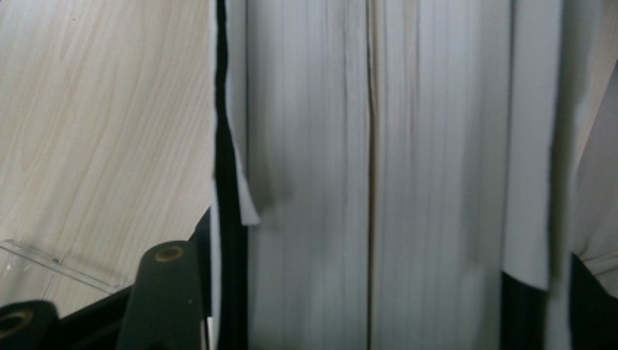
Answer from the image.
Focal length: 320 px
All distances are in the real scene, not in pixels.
The segment joining pixel [181, 289] and pixel [16, 61] has a length of 325 millimeters.
The distance between the lens and pixel [105, 105] is 261 millimeters.
The range from the camera to pixel [16, 61] is 267 millimeters.
From the look of it, pixel [190, 158] is 256 millimeters from the camera.
The distance between the lens and pixel [595, 258] is 314 millimeters.
